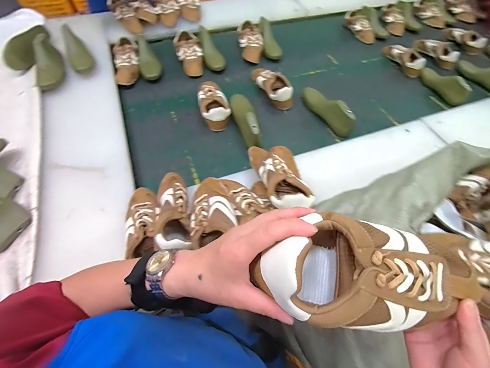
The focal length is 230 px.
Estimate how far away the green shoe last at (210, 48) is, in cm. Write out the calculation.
Opposite edges: (199, 27), (224, 69)
True size parallel to the image plane ≈ 21.4 cm
Size in pixels = sqrt((224 - 199)^2 + (69 - 27)^2) = 49 px
Distance from the camera = focal length * true size / size in pixels = 230 * 21.4 / 49 = 100.4 cm
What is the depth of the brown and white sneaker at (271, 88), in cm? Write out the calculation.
Opposite edges: (256, 68), (290, 108)
True size parallel to the image plane ≈ 20.7 cm
Size in pixels = sqrt((290 - 256)^2 + (108 - 68)^2) = 52 px
Distance from the camera = focal length * true size / size in pixels = 230 * 20.7 / 52 = 91.6 cm
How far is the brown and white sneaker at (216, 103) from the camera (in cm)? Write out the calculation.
Opposite edges: (204, 81), (222, 130)
True size parallel to the image plane ≈ 19.4 cm
Size in pixels = sqrt((222 - 204)^2 + (130 - 81)^2) = 52 px
Distance from the camera = focal length * true size / size in pixels = 230 * 19.4 / 52 = 85.8 cm
